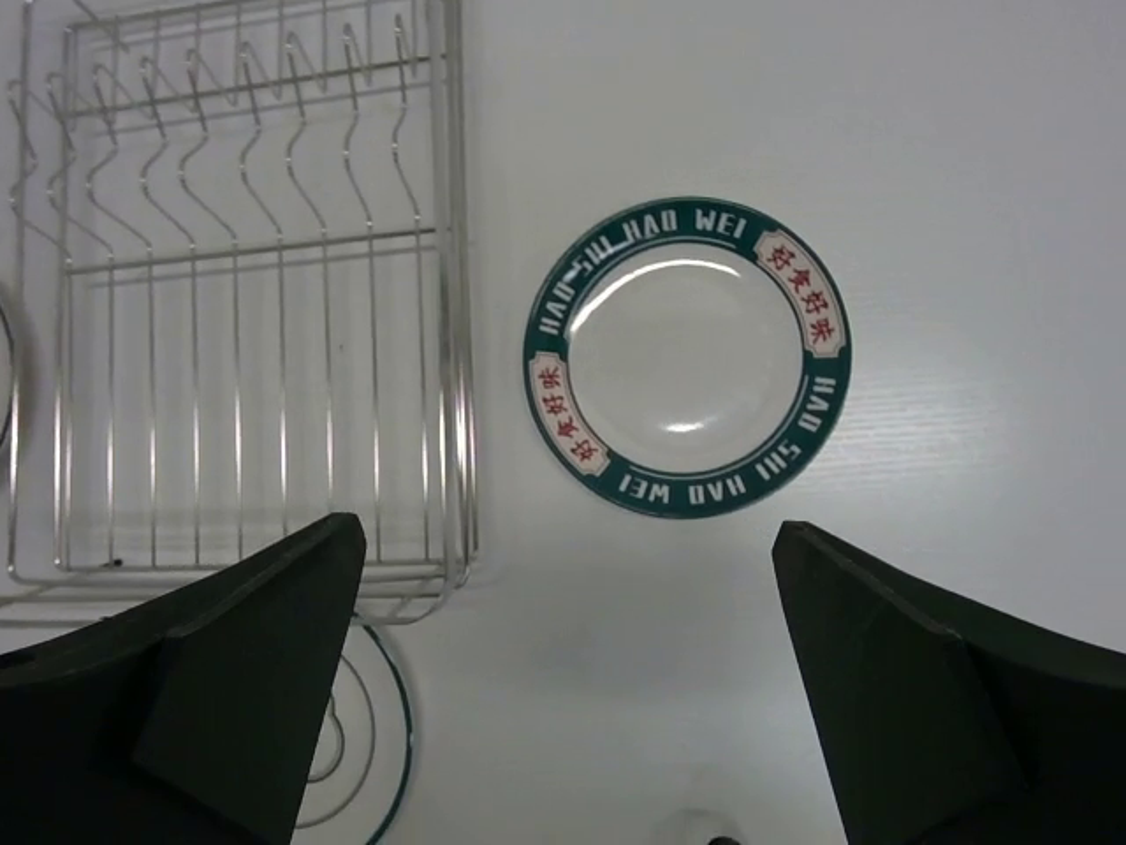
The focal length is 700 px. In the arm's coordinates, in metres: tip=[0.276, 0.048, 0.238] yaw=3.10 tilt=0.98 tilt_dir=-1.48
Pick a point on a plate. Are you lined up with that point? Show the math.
Plate: at (690, 338)
Spot straight below the gripper: (653, 517)
Gap right in the picture ≈ 0.024 m
Gap up in the picture ≈ 0.101 m
Picture right, in the arm's axes = (cos(yaw), sin(yaw)) = (cos(3.10), sin(3.10)) = (-0.999, 0.042)
Picture up, in the arm's axes = (-sin(yaw), cos(yaw)) = (-0.042, -0.999)
Move = gap right · picture right + gap up · picture up = 0.024 · (-0.999, 0.042) + 0.101 · (-0.042, -0.999) = (-0.028, -0.100) m
Goal = tip + move = (0.276, 0.048) + (-0.028, -0.100) = (0.248, -0.052) m
Length of the move = √((-0.028)² + (-0.100)²) = 0.104 m
Lined up (within 0.02 m)? 0.104 ≥ 0.02, so no
